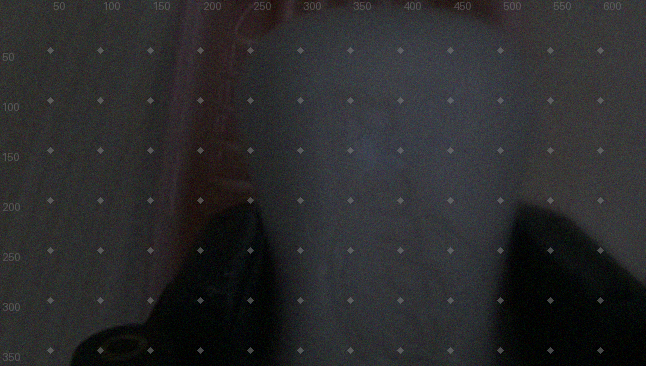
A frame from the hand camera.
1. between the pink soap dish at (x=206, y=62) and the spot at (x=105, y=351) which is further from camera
The pink soap dish at (x=206, y=62).
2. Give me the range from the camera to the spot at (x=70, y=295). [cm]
16.3 cm.
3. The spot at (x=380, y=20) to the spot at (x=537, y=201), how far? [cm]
10.5 cm.
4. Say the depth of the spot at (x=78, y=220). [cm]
16.7 cm.
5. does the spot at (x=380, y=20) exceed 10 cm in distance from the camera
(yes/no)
No.
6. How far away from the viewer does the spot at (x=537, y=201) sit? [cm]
16.6 cm.
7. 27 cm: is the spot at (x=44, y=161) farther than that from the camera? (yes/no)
No.
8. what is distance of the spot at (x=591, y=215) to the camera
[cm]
16.5 cm.
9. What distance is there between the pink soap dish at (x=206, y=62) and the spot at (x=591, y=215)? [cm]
11.5 cm.
